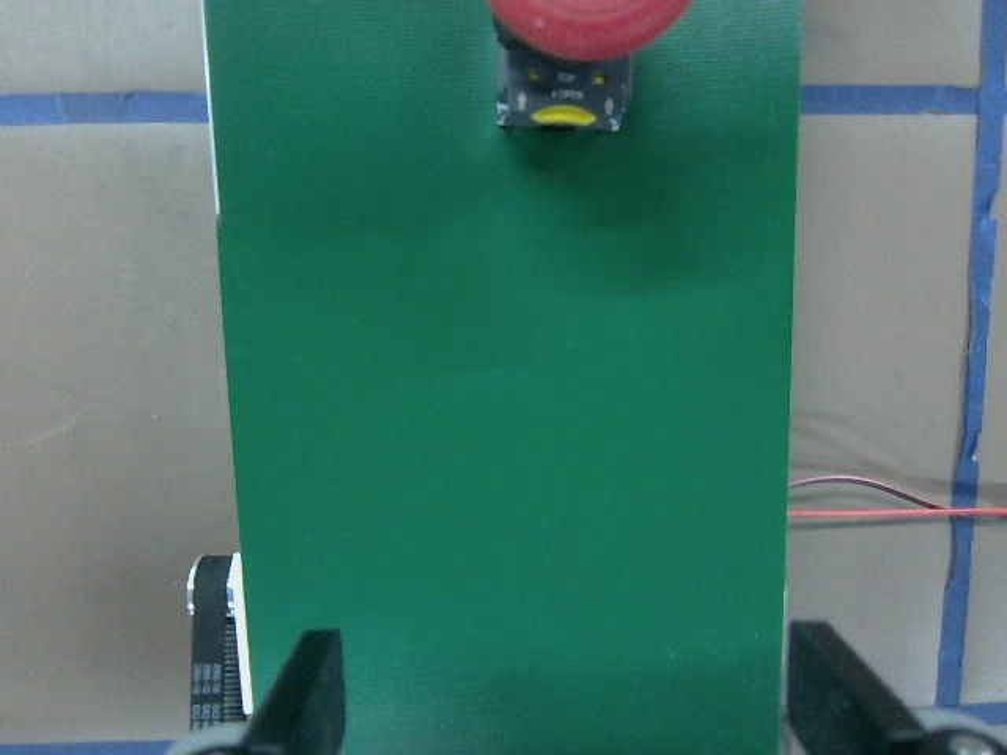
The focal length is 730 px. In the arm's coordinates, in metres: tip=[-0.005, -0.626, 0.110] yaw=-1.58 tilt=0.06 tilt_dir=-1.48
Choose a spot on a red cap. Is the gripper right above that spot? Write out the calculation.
Red cap: at (571, 30)
Where the gripper would land: (544, 580)
Offset right in the picture ≈ 0.003 m
Offset up in the picture ≈ 0.123 m
Picture right, in the arm's axes = (cos(yaw), sin(yaw)) = (cos(-1.58), sin(-1.58)) = (-0.009, -1.000)
Picture up, in the arm's axes = (-sin(yaw), cos(yaw)) = (1.000, -0.009)
Move = offset right · picture right + offset up · picture up = 0.003 · (-0.009, -1.000) + 0.123 · (1.000, -0.009) = (0.123, -0.004) m
Target = tip + move = (-0.005, -0.626) + (0.123, -0.004) = (0.118, -0.630) m
Length of the move = √(0.123² + (-0.004)²) = 0.123 m
Lined up (within 0.02 m)? 0.123 ≥ 0.02, so no
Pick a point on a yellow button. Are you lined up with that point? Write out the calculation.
Yellow button: at (557, 114)
Where the gripper would land: (544, 580)
Offset right in the picture ≈ 0.004 m
Offset up in the picture ≈ 0.117 m
Picture right, in the arm's axes = (cos(yaw), sin(yaw)) = (cos(-1.58), sin(-1.58)) = (-0.009, -1.000)
Picture up, in the arm's axes = (-sin(yaw), cos(yaw)) = (1.000, -0.009)
Move = offset right · picture right + offset up · picture up = 0.004 · (-0.009, -1.000) + 0.117 · (1.000, -0.009) = (0.117, -0.005) m
Target = tip + move = (-0.005, -0.626) + (0.117, -0.005) = (0.112, -0.631) m
Length of the move = √(0.117² + (-0.005)²) = 0.117 m
Lined up (within 0.02 m)? 0.117 ≥ 0.02, so no
